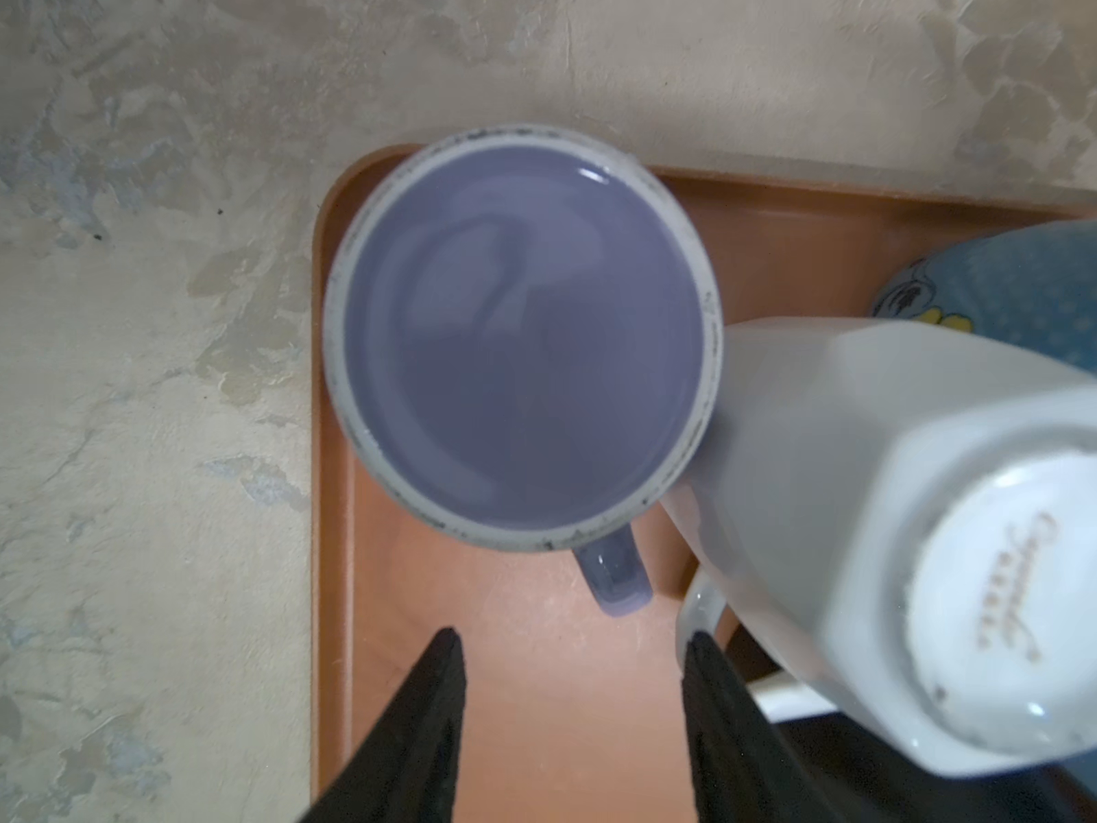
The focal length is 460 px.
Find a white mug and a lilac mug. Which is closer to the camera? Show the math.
White mug: at (936, 512), depth ≈ 6.4 cm
Lilac mug: at (525, 327), depth ≈ 8.5 cm
Comparison: 6.4 < 8.5
Closer: white mug
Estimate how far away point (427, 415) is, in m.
0.09
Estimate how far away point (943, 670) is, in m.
0.07
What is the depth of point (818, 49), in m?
0.17
